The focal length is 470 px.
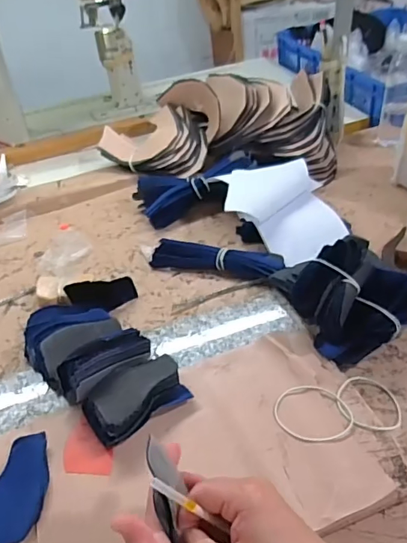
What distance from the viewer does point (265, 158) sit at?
89.1cm

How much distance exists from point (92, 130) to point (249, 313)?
66.7cm

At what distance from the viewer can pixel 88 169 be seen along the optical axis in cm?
99.0

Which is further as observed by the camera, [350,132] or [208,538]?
[350,132]

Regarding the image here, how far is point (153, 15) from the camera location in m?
2.27

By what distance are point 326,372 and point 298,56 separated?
1.08 meters

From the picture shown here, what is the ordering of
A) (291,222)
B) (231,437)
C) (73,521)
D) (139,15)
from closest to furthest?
(73,521) → (231,437) → (291,222) → (139,15)

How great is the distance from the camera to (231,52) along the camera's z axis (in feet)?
7.22

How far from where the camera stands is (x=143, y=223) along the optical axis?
82.2cm

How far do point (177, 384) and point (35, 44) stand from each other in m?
1.05

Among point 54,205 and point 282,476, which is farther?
point 54,205

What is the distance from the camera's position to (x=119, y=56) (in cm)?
108.0

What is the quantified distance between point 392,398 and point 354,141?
645mm

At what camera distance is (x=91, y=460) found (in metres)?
0.47

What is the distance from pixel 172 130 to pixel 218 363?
0.53 meters

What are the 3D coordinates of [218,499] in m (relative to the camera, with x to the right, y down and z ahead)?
(0.011, 0.164, 0.333)

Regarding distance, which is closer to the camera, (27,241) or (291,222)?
(291,222)

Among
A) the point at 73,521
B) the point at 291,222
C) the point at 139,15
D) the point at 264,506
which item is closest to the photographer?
the point at 264,506

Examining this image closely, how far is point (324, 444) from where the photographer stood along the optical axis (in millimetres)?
459

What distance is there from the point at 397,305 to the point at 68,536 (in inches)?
17.03

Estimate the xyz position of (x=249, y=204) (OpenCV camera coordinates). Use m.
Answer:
(0.072, -0.104, 0.735)

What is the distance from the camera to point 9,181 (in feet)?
2.96

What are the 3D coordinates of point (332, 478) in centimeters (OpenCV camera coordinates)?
(12.1, 19.3, 43.4)
